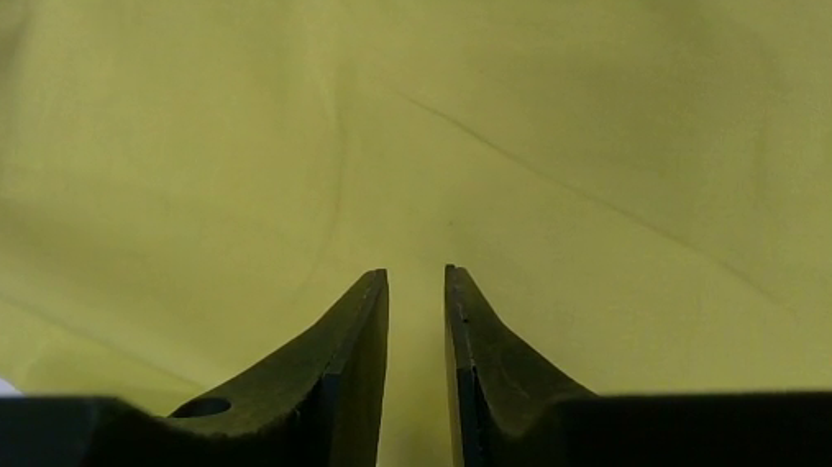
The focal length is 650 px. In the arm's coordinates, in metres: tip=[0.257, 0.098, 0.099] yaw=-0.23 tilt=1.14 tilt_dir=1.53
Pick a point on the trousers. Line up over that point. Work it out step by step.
Trousers: at (566, 48)
Where the gripper would land: (483, 297)
Error right in the image ≈ 0.031 m
Error up in the image ≈ 0.070 m
Image right, in the arm's axes = (cos(yaw), sin(yaw)) = (cos(-0.23), sin(-0.23)) = (0.974, -0.228)
Image up, in the arm's axes = (-sin(yaw), cos(yaw)) = (0.228, 0.974)
Move = error right × image right + error up × image up = 0.031 × (0.974, -0.228) + 0.070 × (0.228, 0.974) = (0.046, 0.061) m
Goal = tip + move = (0.257, 0.098) + (0.046, 0.061) = (0.303, 0.159) m
Distance to move = √(0.046² + 0.061²) = 0.076 m
Lined up before the move (within 0.02 m)? 0.076 ≥ 0.02, so no
